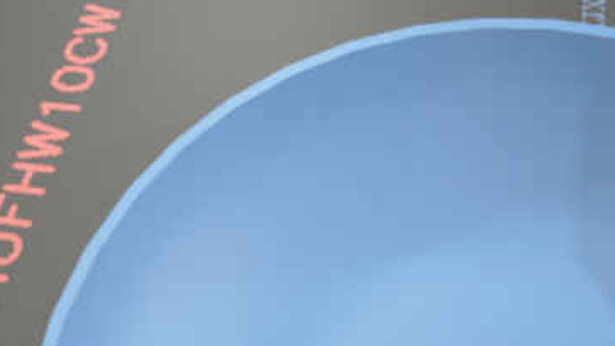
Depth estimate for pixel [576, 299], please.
Roughly 17.2cm from the viewpoint.
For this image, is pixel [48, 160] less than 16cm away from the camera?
No
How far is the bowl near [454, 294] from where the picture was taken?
Looks like 17.6cm.
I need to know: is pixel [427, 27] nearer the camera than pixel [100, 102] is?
Yes
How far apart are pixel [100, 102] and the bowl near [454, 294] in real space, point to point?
The distance is about 12.3cm.
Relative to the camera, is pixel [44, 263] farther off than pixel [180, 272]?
Yes
